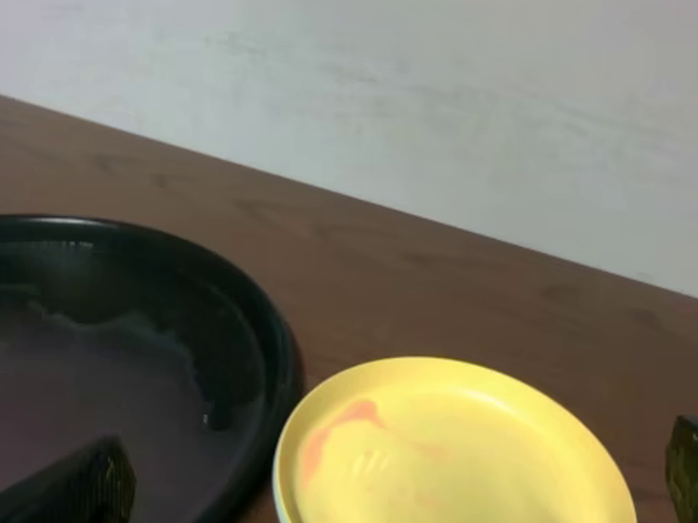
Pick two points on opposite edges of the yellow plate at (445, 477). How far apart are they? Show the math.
True size: about 19.0 cm
Edge pixels: (275, 466), (615, 466)
Size in the image = 615 - 275 = 340 px
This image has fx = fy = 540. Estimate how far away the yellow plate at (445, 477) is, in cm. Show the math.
Distance = focal length * true size / size in the image = 540 * 19.0 / 340 = 30.2 cm
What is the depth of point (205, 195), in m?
0.594
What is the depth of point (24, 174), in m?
0.563
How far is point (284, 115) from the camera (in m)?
0.655
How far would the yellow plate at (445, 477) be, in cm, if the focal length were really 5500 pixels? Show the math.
Distance = focal length * true size / size in the image = 5500 * 19.0 / 340 = 307.4 cm
